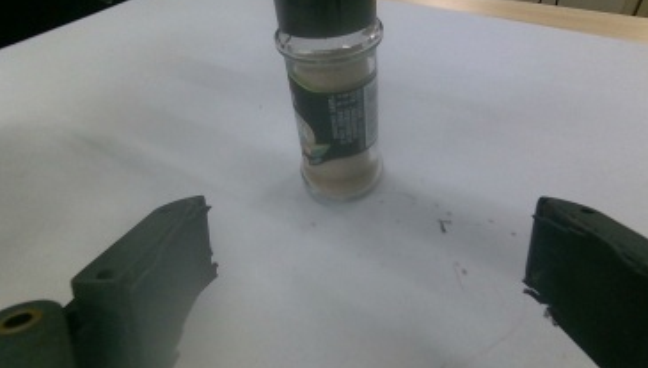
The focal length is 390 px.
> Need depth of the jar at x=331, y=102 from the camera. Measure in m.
0.152 m.
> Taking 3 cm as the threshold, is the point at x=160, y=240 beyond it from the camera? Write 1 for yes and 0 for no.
1
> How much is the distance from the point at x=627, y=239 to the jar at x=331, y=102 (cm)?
10.6 cm.
